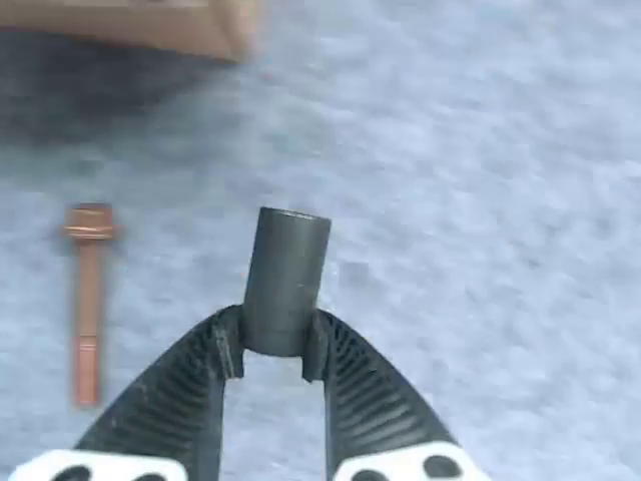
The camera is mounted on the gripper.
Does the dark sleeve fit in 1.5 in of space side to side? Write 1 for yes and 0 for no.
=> 1
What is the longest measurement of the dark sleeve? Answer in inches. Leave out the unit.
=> 1.4
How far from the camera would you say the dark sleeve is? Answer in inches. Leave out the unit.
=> 4.5
